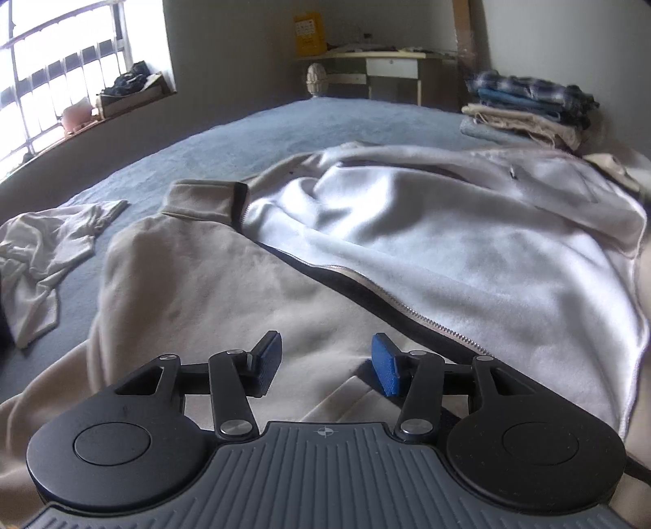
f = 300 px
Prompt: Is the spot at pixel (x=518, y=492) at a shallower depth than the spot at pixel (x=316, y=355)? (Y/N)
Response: Y

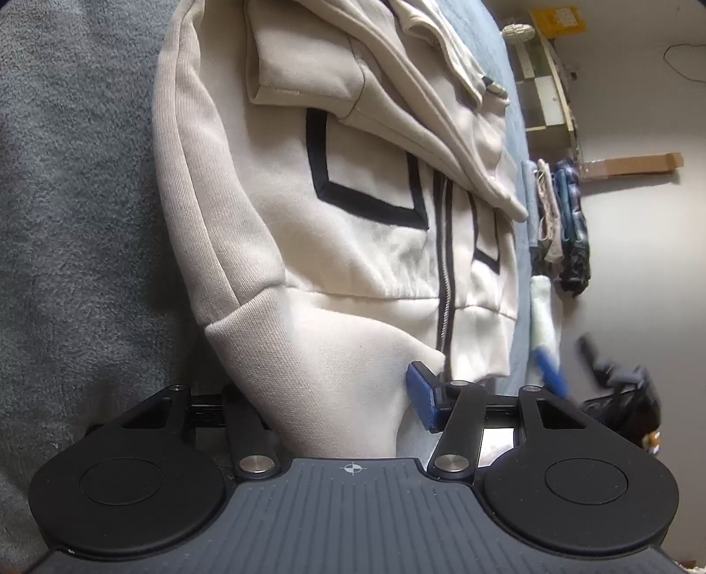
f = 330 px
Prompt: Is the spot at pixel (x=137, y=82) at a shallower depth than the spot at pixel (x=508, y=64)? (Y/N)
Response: Y

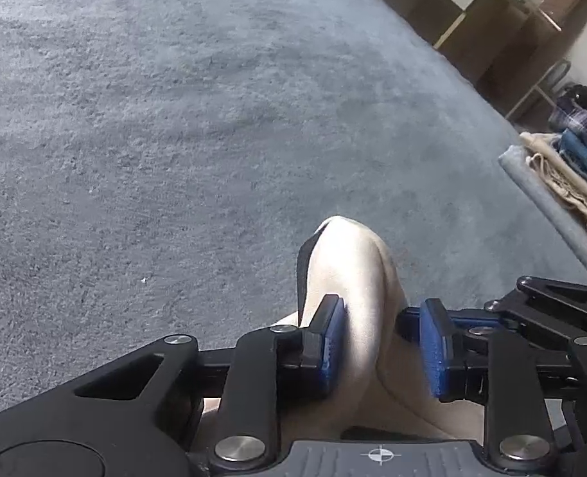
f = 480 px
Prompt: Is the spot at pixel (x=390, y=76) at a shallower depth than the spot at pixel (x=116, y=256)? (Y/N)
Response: N

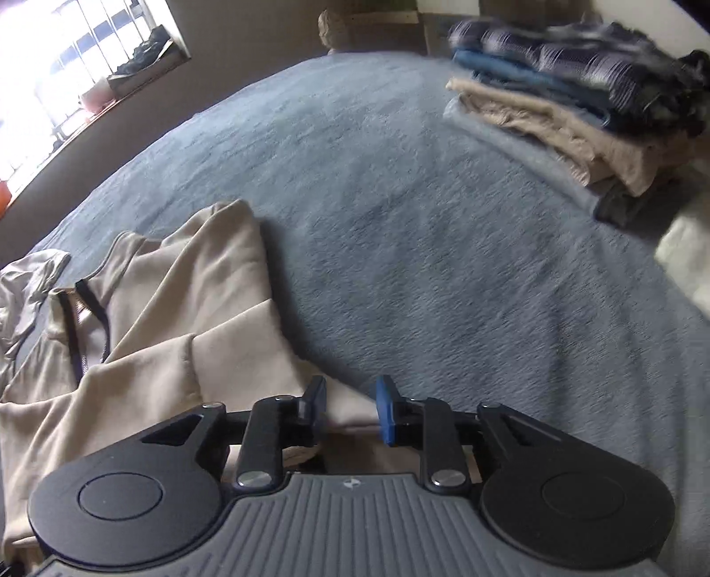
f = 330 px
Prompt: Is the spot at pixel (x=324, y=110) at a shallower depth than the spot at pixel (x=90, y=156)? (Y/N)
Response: Y

